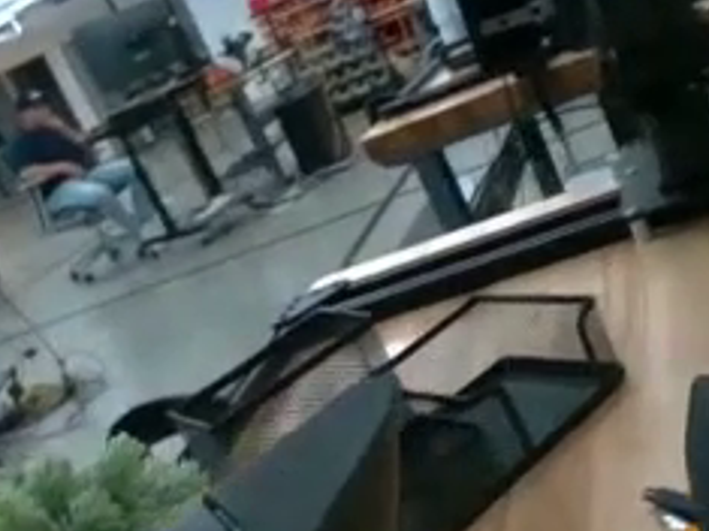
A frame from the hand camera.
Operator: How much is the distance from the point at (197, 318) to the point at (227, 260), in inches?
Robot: 26.0
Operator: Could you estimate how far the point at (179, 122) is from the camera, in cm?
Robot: 527.8
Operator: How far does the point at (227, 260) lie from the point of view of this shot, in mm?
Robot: 4865
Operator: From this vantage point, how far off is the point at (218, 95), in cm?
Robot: 521.8
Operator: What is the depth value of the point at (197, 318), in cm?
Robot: 425.5
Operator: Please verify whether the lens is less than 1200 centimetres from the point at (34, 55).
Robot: yep
